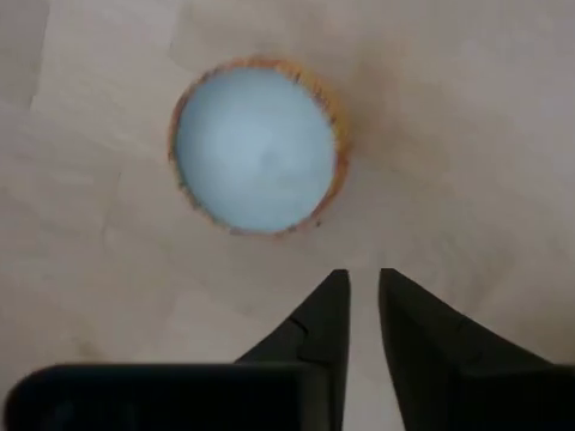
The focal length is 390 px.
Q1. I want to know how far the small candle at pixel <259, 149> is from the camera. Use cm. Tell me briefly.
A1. The small candle at pixel <259, 149> lies at roughly 13.4 centimetres from the camera.

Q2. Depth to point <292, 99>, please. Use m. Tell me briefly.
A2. From where the picture was taken, point <292, 99> is about 0.126 metres away.

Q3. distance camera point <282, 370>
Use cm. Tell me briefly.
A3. From the lens, point <282, 370> is about 3.4 centimetres away.

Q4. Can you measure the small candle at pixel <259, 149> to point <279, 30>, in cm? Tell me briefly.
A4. Taking depth into account, the small candle at pixel <259, 149> and point <279, 30> are 5.3 centimetres apart.

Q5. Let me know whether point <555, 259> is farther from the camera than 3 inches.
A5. Yes

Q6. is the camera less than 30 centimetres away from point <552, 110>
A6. Yes

